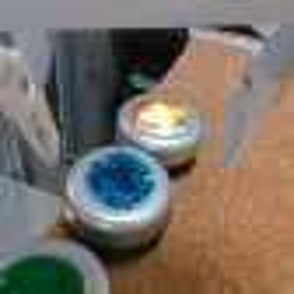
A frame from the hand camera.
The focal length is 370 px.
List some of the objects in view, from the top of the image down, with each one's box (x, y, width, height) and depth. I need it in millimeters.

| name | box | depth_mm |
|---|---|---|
| glowing orange button | [133, 98, 56, 32] | 281 |
| blue button | [88, 150, 66, 60] | 225 |
| green button | [0, 256, 84, 38] | 181 |

